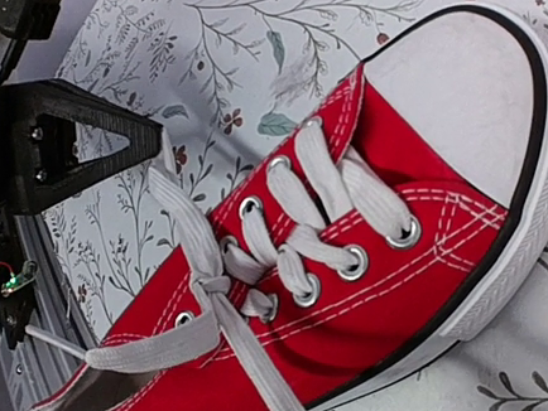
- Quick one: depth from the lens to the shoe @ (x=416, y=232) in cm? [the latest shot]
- 10.5cm.
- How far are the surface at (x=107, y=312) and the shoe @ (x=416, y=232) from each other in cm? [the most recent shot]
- 22.1cm.
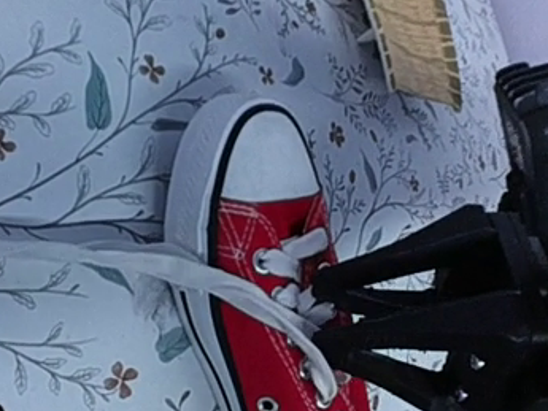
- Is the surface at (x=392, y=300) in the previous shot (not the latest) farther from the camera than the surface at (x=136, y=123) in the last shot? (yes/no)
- No.
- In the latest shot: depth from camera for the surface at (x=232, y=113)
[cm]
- 22.2cm.
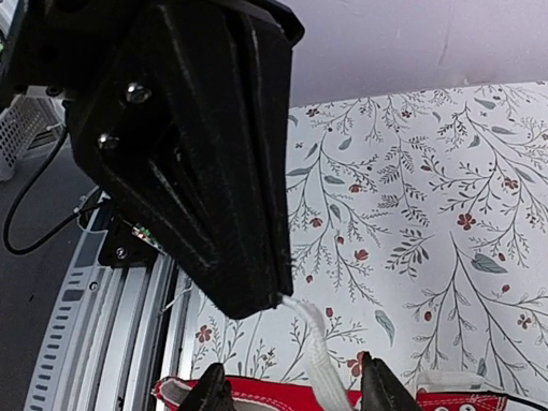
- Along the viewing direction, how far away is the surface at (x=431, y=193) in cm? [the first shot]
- 10.3cm.
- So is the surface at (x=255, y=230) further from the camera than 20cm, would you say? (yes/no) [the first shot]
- No.
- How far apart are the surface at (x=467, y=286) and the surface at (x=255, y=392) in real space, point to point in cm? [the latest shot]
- 18.6cm.
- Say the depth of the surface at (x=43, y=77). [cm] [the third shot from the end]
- 53.4cm.
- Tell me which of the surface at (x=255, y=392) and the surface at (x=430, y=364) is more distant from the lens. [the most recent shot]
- The surface at (x=430, y=364).
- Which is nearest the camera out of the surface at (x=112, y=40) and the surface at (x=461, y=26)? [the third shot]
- The surface at (x=112, y=40).
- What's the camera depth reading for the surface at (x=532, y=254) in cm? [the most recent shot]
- 26.3cm.
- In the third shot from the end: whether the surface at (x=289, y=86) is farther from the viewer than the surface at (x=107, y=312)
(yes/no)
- No.
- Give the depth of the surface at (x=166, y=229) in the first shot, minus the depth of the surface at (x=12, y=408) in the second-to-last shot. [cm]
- 7.4cm.
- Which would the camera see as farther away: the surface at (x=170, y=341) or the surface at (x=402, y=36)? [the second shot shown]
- The surface at (x=402, y=36).
